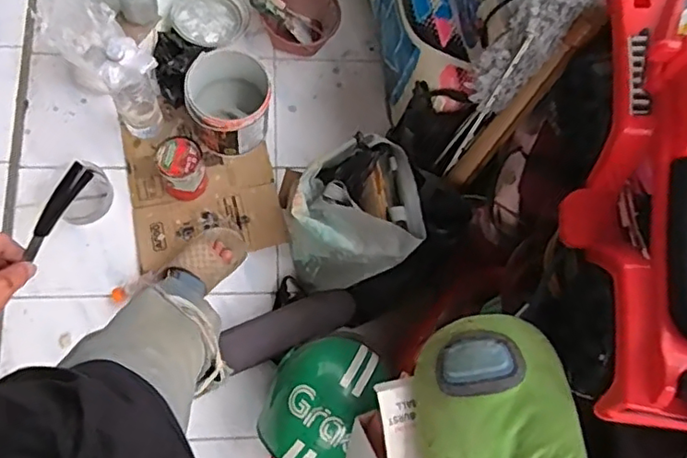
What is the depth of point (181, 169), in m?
1.20
